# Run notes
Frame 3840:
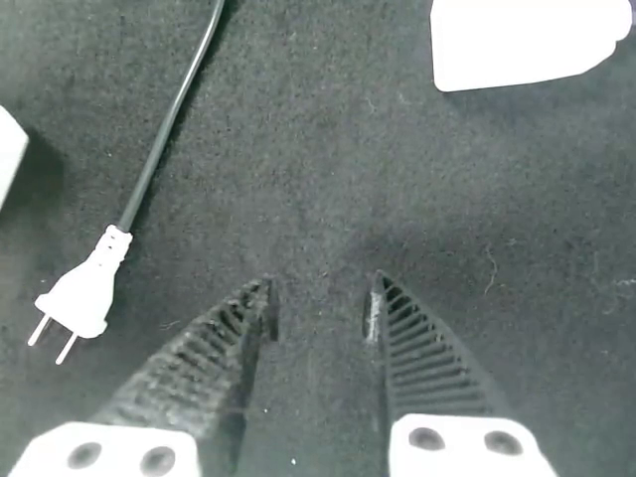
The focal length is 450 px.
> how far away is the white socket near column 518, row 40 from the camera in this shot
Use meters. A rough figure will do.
It's 0.14 m away.
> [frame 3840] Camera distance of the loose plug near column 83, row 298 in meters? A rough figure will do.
Estimated at 0.16 m.
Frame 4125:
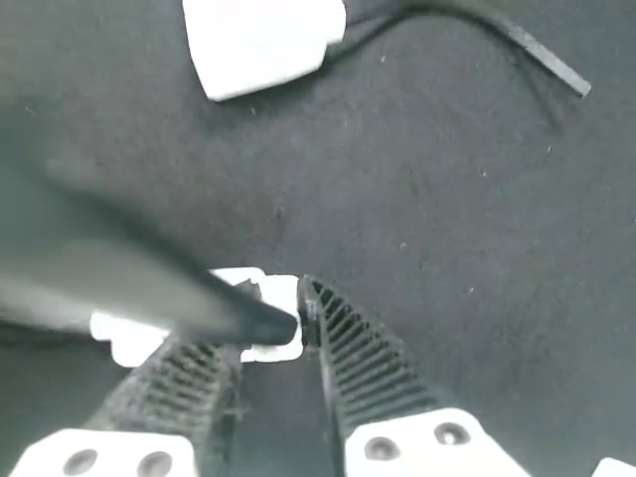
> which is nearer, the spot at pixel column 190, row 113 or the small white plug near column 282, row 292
It looks like the small white plug near column 282, row 292 is nearer.
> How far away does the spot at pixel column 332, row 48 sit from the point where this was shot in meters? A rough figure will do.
About 0.19 m.
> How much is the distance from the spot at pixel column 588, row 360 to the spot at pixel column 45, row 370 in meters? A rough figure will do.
The distance is about 0.21 m.
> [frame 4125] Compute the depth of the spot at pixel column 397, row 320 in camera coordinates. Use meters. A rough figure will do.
0.18 m, roughly.
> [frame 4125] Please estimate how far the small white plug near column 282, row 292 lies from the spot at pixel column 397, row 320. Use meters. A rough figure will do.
My estimate is 0.07 m.
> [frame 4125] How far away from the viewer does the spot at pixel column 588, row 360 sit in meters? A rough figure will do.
Its depth is about 0.19 m.
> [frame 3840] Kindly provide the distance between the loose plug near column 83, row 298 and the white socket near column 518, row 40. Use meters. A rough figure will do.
It's about 0.17 m.
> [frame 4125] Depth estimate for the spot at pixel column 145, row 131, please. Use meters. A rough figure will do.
Estimated at 0.17 m.
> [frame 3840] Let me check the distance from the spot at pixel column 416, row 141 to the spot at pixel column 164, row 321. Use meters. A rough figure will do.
0.11 m
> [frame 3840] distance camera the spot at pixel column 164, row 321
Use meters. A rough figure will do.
0.17 m, roughly.
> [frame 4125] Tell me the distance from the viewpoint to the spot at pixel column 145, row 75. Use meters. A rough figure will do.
Somewhere near 0.17 m.
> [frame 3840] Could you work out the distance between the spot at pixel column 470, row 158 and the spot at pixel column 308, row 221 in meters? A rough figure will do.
Estimated: 0.06 m.
